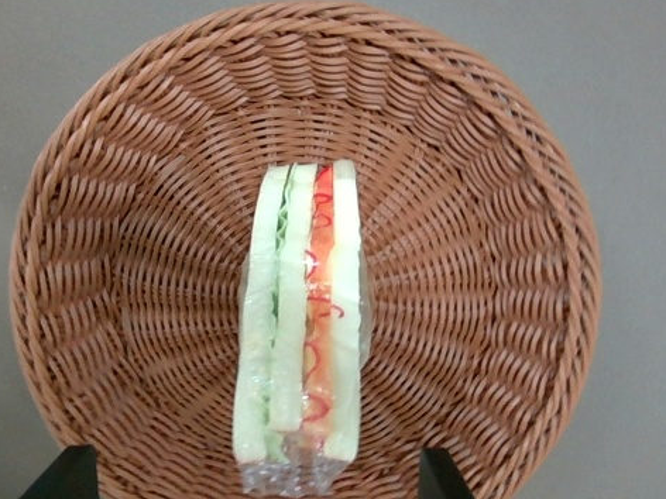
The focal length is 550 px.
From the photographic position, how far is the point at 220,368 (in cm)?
31.3

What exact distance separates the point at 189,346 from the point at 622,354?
25.8 centimetres

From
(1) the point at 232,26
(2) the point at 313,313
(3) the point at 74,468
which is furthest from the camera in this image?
(1) the point at 232,26

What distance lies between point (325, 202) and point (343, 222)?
15mm

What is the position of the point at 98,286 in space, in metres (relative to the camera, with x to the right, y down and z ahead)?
(-0.133, 0.021, 0.303)

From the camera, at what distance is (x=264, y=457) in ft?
0.653

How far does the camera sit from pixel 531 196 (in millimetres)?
271

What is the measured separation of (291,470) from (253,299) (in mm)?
73

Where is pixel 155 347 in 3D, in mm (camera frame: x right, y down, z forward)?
(-104, 57, 312)

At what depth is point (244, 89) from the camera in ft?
0.945

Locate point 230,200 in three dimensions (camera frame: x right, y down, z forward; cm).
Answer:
(-5.7, -2.7, 30.2)

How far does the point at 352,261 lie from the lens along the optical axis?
243 mm

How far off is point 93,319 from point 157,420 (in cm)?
7.1

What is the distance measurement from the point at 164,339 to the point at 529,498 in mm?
249

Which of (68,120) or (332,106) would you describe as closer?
(68,120)

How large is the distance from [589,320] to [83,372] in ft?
0.863

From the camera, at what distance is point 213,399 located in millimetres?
317

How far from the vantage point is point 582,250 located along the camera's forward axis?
0.265 meters

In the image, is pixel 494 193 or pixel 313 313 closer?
pixel 313 313

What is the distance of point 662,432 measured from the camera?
34.0 cm

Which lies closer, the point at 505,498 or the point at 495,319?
the point at 505,498

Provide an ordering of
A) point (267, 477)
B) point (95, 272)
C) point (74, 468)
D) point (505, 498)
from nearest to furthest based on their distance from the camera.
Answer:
point (74, 468), point (267, 477), point (505, 498), point (95, 272)

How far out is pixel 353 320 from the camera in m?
0.229
